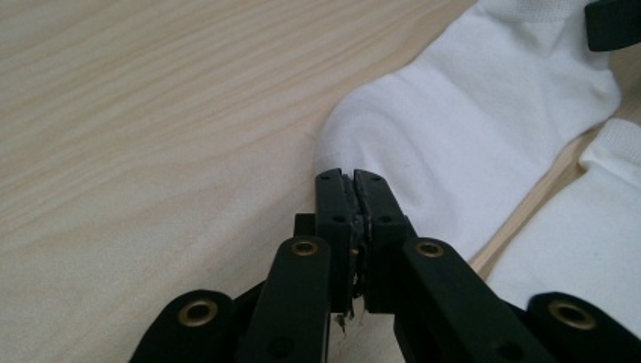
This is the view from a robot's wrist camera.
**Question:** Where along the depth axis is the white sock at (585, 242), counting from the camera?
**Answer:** 13.0 centimeters.

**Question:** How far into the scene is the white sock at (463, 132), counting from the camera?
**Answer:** 15.3 centimeters.

